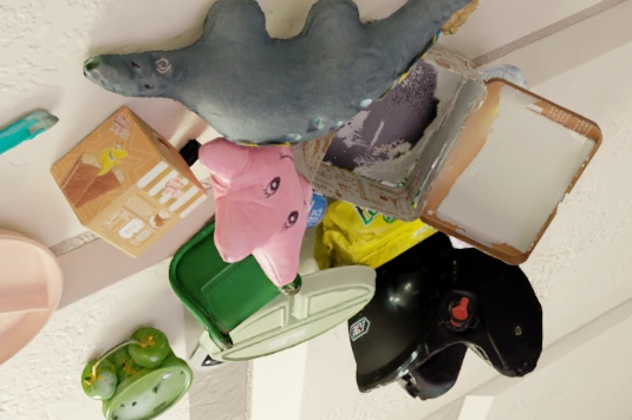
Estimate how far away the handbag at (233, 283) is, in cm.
118.4
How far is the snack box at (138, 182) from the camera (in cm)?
100.1
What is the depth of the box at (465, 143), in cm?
112.0
